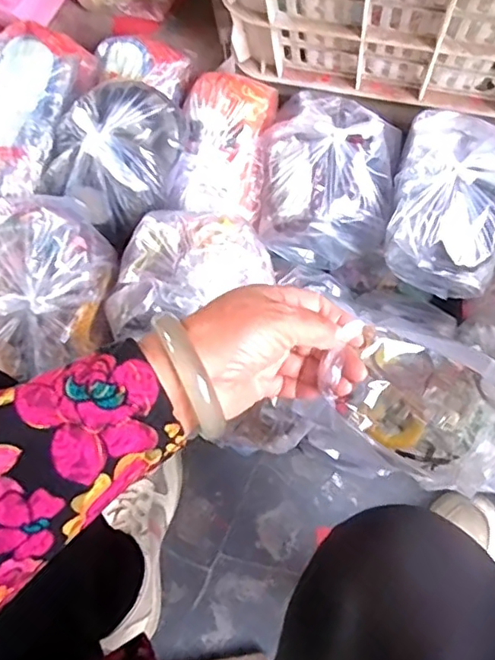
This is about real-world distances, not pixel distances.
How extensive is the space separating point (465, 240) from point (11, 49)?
18.17 inches

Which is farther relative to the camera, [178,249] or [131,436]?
[178,249]

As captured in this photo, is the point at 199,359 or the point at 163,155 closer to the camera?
the point at 199,359

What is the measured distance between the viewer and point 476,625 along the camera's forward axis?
0.992 ft

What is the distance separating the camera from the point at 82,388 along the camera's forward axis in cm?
29.7

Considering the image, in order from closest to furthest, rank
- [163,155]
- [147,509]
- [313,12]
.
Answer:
[313,12]
[163,155]
[147,509]

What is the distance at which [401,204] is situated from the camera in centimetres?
52.7

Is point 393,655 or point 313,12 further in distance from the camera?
point 313,12

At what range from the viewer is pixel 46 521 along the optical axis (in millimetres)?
295

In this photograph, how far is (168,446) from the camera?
1.063 ft

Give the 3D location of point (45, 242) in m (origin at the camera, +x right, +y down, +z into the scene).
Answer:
(-0.170, -0.075, 0.508)

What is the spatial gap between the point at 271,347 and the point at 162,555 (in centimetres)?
51.0

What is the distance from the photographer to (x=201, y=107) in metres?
0.571

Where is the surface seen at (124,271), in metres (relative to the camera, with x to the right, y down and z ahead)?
(-0.107, -0.052, 0.521)

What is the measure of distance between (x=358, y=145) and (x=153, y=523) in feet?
1.565

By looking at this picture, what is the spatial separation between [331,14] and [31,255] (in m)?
0.329

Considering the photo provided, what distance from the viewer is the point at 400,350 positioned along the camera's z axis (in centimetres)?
50.1

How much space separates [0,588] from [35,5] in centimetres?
59.2

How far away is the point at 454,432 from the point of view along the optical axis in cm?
48.8

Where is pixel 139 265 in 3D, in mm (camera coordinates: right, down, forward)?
(-93, -57, 514)

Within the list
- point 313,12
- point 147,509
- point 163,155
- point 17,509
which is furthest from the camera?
point 147,509

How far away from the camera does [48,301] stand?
499 millimetres

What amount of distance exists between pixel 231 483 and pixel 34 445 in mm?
476
